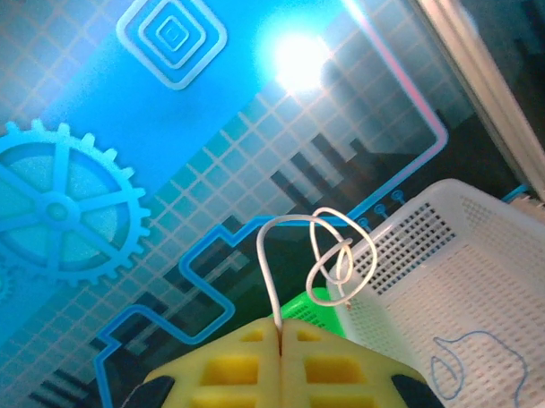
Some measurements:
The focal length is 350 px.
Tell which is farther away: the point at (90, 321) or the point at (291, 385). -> The point at (90, 321)
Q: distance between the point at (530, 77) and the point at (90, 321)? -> Approx. 78.9 cm
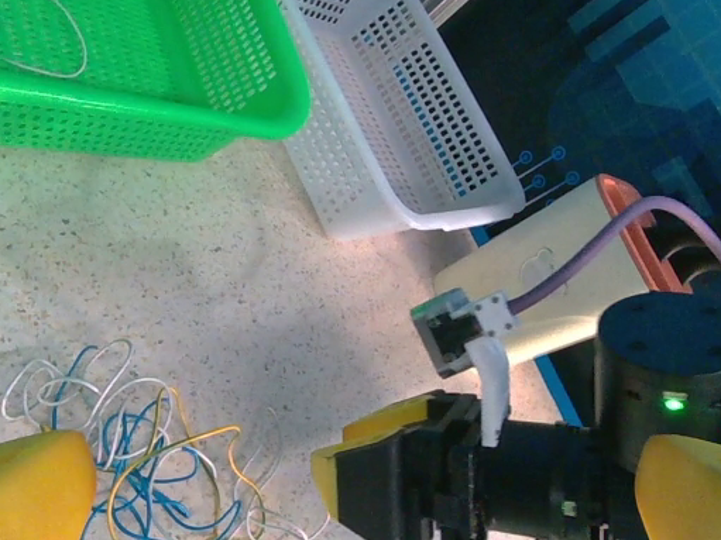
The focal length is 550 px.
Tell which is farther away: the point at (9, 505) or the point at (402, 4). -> The point at (402, 4)
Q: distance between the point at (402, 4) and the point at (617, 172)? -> Approx. 32.9 cm
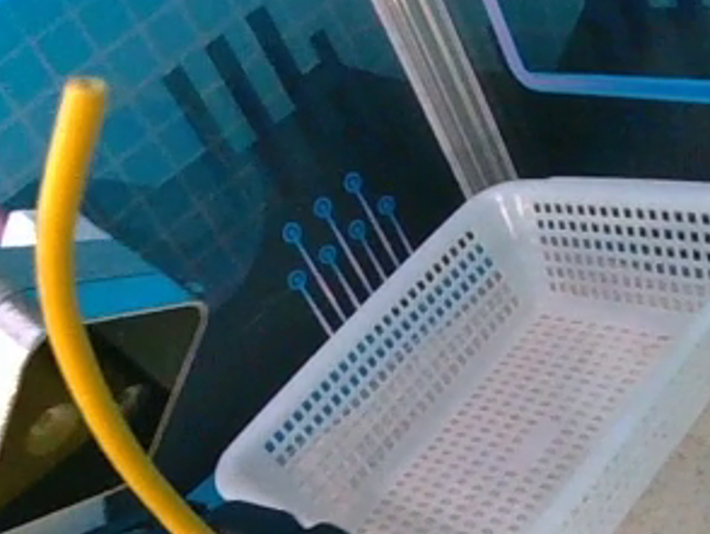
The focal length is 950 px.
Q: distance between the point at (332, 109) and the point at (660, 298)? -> Approx. 31.8 cm
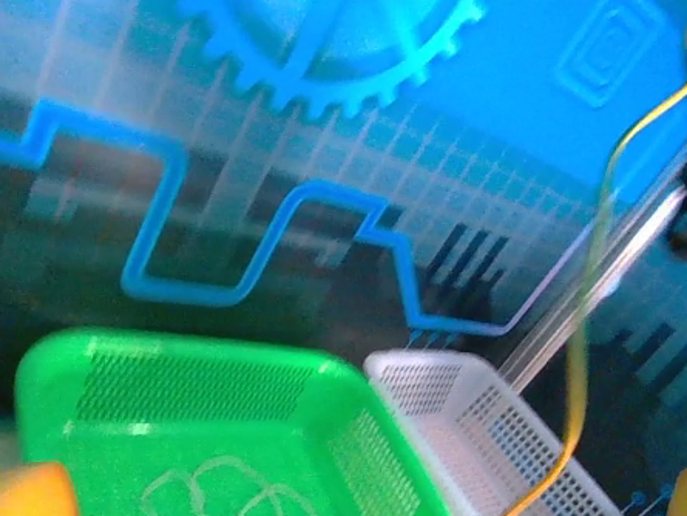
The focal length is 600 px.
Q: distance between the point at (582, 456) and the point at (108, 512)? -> Approx. 68.7 cm
